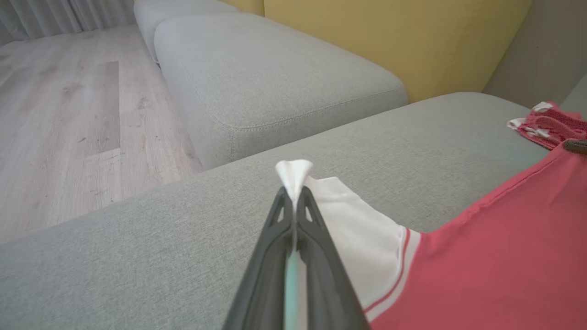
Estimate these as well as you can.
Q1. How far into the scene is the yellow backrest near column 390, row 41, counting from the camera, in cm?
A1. Roughly 66.6 cm.

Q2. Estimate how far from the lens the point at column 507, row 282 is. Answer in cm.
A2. 17.4 cm or so.

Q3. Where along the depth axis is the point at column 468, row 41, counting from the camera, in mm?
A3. It's about 533 mm away.

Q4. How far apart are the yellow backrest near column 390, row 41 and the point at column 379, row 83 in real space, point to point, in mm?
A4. About 198 mm.

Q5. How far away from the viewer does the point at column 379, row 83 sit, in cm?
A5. Roughly 58.1 cm from the viewpoint.

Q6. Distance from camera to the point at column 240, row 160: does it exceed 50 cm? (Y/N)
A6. N

